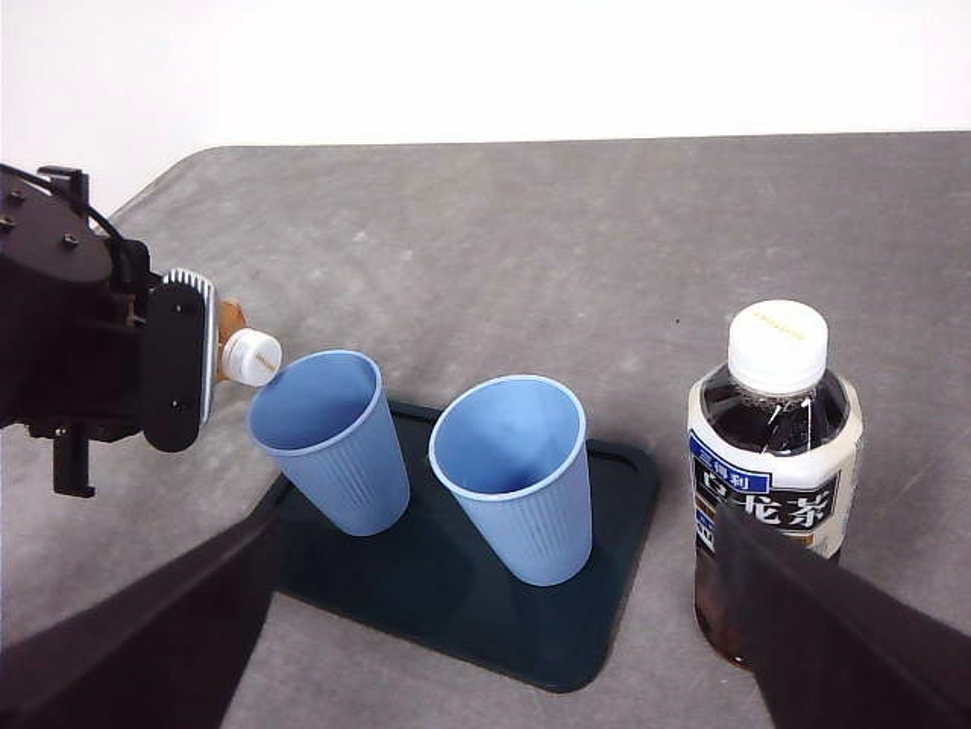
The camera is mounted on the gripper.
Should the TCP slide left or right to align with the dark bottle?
Right.
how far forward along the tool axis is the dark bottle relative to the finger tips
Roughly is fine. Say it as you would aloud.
Four inches.
